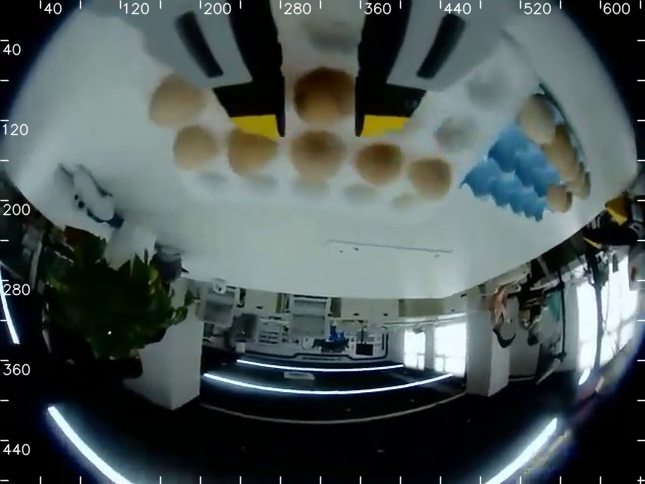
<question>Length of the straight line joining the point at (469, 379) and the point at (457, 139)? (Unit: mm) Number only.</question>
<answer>4968</answer>
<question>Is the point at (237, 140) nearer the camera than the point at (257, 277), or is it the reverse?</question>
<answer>point at (237, 140)</answer>
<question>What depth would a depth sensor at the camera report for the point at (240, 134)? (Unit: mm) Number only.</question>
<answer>139</answer>
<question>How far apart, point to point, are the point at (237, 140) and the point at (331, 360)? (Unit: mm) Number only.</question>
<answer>7131</answer>
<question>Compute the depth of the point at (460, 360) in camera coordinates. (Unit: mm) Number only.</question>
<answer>3753</answer>
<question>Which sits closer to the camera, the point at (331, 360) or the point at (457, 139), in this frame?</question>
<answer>point at (457, 139)</answer>
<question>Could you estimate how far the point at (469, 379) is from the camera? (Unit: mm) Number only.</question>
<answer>2721</answer>
